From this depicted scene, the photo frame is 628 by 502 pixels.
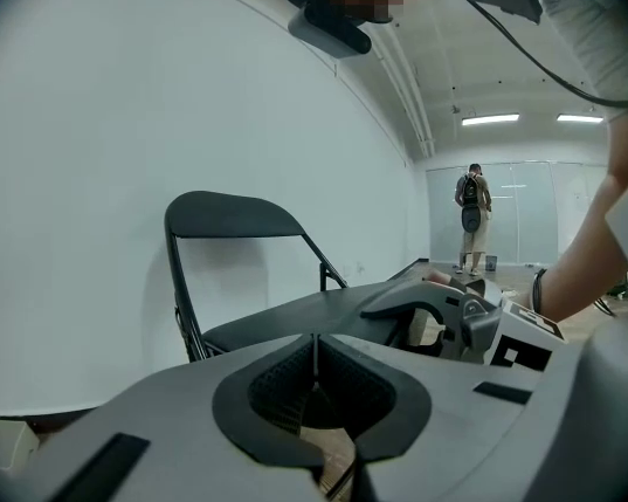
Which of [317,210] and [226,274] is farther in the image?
[317,210]

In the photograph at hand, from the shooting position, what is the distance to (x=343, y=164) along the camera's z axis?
4.290 ft

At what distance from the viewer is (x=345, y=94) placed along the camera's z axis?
134.8 cm

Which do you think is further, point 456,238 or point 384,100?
point 456,238

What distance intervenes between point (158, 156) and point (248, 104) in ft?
1.613

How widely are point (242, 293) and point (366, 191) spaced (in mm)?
1470

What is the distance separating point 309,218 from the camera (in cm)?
102.2

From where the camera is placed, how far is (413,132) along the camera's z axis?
3.510m

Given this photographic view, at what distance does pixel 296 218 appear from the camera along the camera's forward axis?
0.934m

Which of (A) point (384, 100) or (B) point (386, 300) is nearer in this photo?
(B) point (386, 300)

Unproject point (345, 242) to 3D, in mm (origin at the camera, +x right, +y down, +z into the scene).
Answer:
(245, -64, 1354)

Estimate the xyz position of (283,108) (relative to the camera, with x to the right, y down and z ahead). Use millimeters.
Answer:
(-170, -804, 826)

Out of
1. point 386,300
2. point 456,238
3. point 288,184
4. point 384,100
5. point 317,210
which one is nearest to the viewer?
point 386,300

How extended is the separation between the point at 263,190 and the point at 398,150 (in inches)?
119.95

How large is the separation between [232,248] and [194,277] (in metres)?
0.181

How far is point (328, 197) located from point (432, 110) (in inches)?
168.78

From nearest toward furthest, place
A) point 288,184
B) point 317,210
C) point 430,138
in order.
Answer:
point 288,184
point 317,210
point 430,138

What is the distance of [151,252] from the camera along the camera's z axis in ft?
1.459

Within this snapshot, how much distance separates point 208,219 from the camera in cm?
38.8

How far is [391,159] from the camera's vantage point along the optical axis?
7.756 feet

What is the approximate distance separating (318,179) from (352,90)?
1343 mm

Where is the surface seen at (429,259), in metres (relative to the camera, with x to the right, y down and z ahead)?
(3.060, 0.217, 4.185)

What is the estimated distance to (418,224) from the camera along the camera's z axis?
161.83 inches
